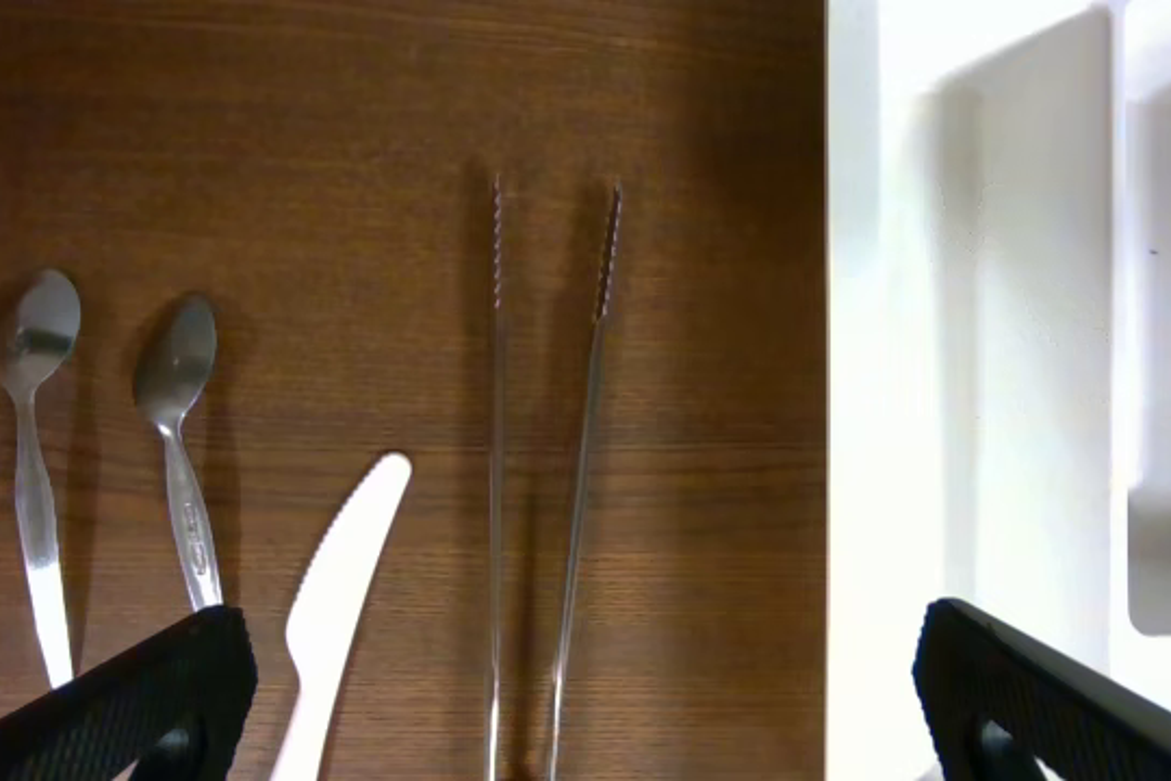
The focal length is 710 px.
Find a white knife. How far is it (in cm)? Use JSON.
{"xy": [330, 599], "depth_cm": 23.8}
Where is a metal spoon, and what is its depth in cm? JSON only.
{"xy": [170, 372], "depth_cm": 23.3}
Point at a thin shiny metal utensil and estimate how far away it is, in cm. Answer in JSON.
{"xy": [614, 220], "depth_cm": 24.8}
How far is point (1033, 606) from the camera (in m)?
0.237
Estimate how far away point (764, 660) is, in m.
0.251
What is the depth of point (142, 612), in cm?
23.2
